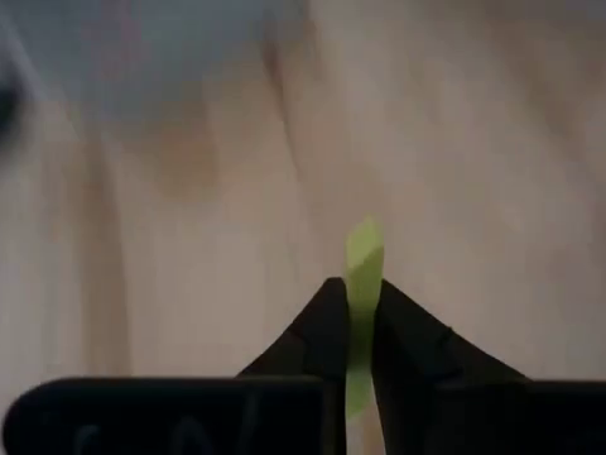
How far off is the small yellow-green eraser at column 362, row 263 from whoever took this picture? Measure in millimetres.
Seen from the camera, the small yellow-green eraser at column 362, row 263 lies at a depth of 101 mm.
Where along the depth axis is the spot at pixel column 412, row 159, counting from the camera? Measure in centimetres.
In this image, the depth of the spot at pixel column 412, row 159 is roughly 21.4 cm.
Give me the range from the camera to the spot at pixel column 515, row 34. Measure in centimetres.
From the lens, the spot at pixel column 515, row 34 is about 22.7 cm away.
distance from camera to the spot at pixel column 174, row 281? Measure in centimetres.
From the viewpoint of this photo, the spot at pixel column 174, row 281 is 22.2 cm away.
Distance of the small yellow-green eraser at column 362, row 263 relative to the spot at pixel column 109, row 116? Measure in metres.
In the real scene, the spot at pixel column 109, row 116 and the small yellow-green eraser at column 362, row 263 are separated by 0.246 m, point to point.
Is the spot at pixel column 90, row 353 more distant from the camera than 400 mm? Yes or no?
No
